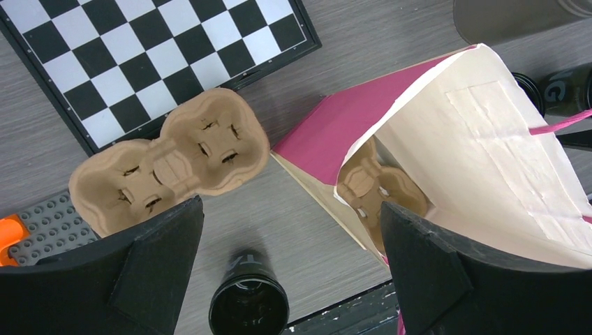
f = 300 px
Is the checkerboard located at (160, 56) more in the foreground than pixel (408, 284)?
no
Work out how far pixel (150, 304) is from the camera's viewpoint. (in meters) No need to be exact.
0.10 meters
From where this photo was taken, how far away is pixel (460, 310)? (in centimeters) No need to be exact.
8 centimeters
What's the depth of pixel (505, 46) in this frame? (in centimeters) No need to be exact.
44 centimeters
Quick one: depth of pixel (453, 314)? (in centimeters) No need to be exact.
8 centimeters
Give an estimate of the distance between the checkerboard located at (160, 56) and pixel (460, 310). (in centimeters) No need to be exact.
38 centimeters
